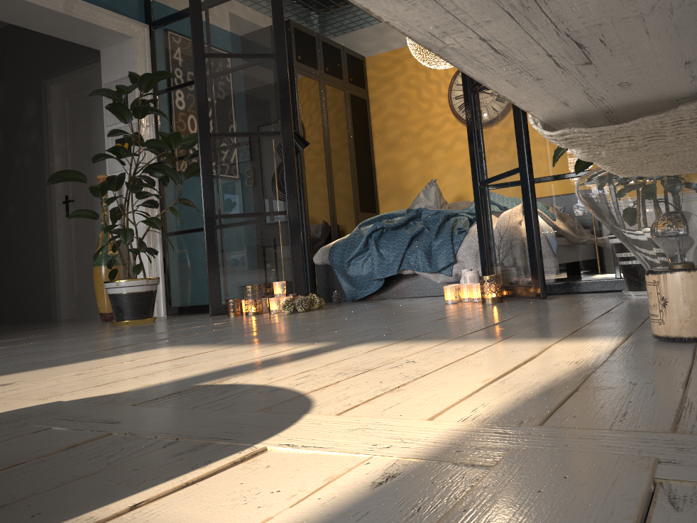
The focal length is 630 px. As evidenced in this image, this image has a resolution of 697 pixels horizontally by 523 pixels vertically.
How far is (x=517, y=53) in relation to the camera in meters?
0.40

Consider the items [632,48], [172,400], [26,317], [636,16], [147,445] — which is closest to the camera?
[636,16]

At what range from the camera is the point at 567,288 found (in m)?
3.40

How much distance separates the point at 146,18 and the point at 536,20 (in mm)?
5340

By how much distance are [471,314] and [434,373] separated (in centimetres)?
139

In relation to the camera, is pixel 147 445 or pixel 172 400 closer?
pixel 147 445

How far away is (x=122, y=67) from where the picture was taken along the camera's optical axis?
16.4 feet

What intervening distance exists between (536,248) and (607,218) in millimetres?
1614

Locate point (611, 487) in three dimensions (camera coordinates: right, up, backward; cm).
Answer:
(24, -21, -59)

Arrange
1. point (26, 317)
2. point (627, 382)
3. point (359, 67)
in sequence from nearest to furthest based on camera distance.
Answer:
point (627, 382)
point (26, 317)
point (359, 67)

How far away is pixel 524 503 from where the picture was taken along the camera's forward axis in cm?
58

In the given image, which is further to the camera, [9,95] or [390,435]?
[9,95]

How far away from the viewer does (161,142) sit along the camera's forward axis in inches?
169

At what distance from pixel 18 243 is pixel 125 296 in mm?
2777

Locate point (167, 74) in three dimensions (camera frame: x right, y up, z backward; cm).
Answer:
(-125, 130, -429)

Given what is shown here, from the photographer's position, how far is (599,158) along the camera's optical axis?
2.63 feet

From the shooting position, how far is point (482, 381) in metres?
1.18

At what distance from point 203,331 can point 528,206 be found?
5.53ft

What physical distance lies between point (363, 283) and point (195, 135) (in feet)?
5.23

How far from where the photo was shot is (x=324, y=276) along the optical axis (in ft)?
15.8

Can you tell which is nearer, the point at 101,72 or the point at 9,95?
the point at 101,72

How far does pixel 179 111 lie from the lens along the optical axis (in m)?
4.88

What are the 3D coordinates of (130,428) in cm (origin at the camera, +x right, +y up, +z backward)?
(-35, -27, -104)
